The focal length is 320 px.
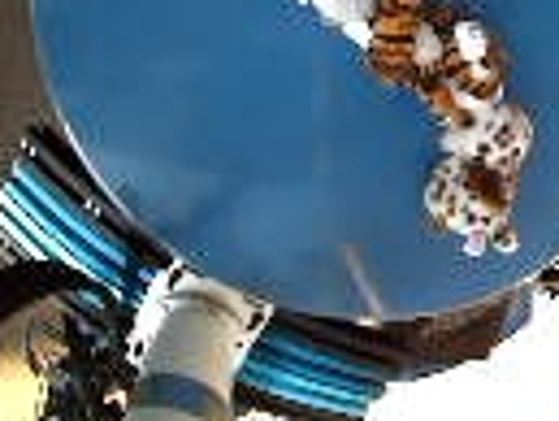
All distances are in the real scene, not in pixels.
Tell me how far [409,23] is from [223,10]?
185 mm

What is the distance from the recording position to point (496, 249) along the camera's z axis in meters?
0.384

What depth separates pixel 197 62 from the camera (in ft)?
1.009

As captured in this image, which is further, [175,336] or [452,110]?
[175,336]

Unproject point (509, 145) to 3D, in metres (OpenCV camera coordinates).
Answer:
(0.212, -0.050, 0.251)

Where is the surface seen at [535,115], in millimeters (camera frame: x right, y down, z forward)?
(328, -107, 323)

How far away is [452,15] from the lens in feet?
0.915

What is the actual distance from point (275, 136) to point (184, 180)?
0.102 meters

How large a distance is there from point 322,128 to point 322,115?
0.013 meters

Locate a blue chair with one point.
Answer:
(84, 236)

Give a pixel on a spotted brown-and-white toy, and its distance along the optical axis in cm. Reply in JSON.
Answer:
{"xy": [483, 162], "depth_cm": 26.9}

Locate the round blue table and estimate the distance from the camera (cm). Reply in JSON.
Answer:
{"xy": [205, 49], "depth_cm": 30.3}

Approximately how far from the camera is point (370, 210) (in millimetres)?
357

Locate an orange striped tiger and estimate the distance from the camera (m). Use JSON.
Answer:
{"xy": [409, 32], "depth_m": 0.226}

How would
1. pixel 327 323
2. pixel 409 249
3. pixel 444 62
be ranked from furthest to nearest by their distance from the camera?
pixel 327 323 → pixel 409 249 → pixel 444 62

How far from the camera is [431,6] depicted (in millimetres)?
278

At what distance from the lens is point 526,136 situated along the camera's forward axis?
24.9cm

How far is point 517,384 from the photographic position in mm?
1657

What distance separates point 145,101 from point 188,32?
0.079 meters

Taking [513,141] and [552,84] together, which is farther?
[552,84]

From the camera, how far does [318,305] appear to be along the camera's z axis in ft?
1.288
